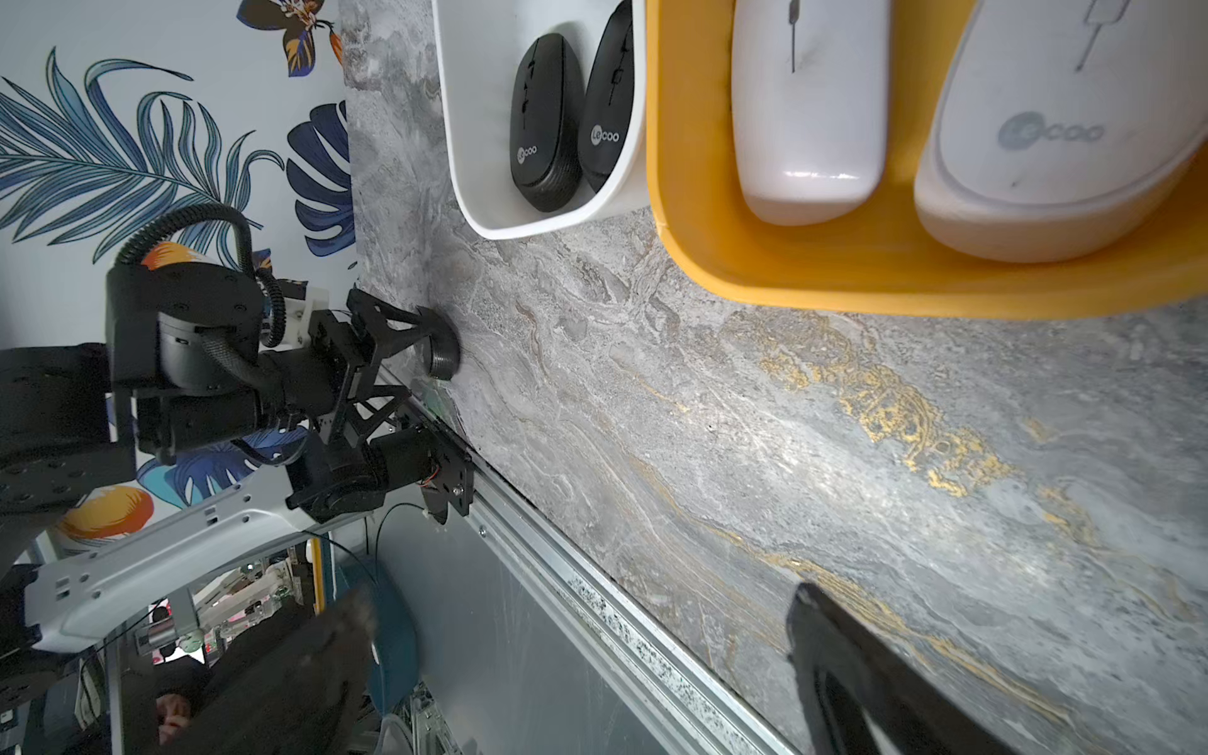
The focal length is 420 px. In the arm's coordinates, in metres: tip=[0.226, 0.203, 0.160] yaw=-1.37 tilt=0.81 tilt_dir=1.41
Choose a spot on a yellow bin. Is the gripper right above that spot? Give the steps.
Yellow bin: pixel (736, 255)
Where the gripper would land: (815, 433)
Offset right in the image ≈ -0.023 m
Offset up in the image ≈ 0.076 m
Image right, in the arm's axes = (cos(yaw), sin(yaw)) = (cos(-1.37), sin(-1.37)) = (0.199, -0.980)
Image up, in the arm's axes = (-sin(yaw), cos(yaw)) = (0.980, 0.199)
Move = offset right × image right + offset up × image up = -0.023 × (0.199, -0.980) + 0.076 × (0.980, 0.199) = (0.070, 0.038) m
New position = tip + move = (0.226, 0.203) + (0.070, 0.038) = (0.296, 0.241) m
Length of the move = √(0.070² + 0.038²) = 0.080 m
Lined up (within 0.02 m)? 0.080 ≥ 0.02, so no
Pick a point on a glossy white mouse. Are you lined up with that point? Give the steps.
Glossy white mouse: pixel (811, 48)
Where the gripper would land: (815, 433)
Offset right in the image ≈ -0.003 m
Offset up in the image ≈ 0.144 m
Image right, in the arm's axes = (cos(yaw), sin(yaw)) = (cos(-1.37), sin(-1.37)) = (0.199, -0.980)
Image up, in the arm's axes = (-sin(yaw), cos(yaw)) = (0.980, 0.199)
Move = offset right × image right + offset up × image up = -0.003 × (0.199, -0.980) + 0.144 × (0.980, 0.199) = (0.141, 0.032) m
New position = tip + move = (0.226, 0.203) + (0.141, 0.032) = (0.367, 0.235) m
Length of the move = √(0.141² + 0.032²) = 0.145 m
Lined up (within 0.02 m)? 0.145 ≥ 0.02, so no
